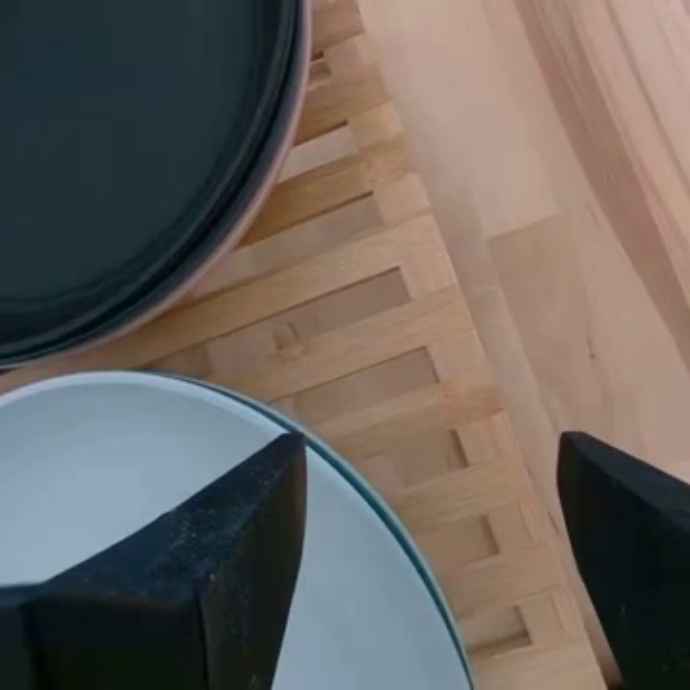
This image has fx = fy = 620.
**How far must the end effector move forward until its tips are level with the pale plate @ <64, 466>? [inches] Digits only.**
2.2

**How far away from the fingertips is the dark plate @ <22, 137>? [inches] Digits only.**
7.2

**Left or right: where is the pale plate @ <64, 466> relative to the jaws?**
left

